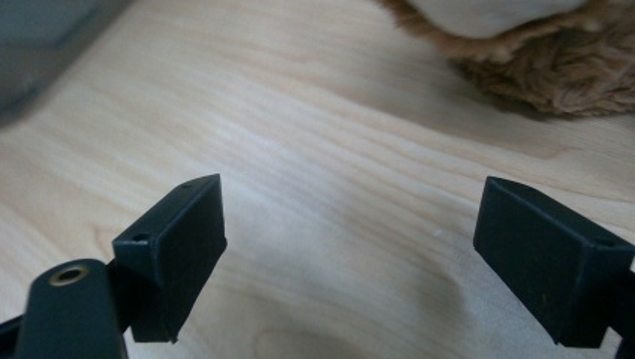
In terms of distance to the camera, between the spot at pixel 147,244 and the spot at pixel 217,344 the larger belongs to the spot at pixel 217,344.
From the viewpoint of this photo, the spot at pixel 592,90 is 5.3 inches away.
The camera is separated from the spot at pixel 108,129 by 6.2 inches.
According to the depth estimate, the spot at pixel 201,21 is 8.3 inches from the camera.
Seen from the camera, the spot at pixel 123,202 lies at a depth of 5.3 inches.
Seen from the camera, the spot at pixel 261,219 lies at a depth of 5.0 inches.
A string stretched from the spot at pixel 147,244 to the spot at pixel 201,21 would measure 7.6 inches.
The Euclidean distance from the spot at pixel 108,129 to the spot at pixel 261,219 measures 3.7 inches.
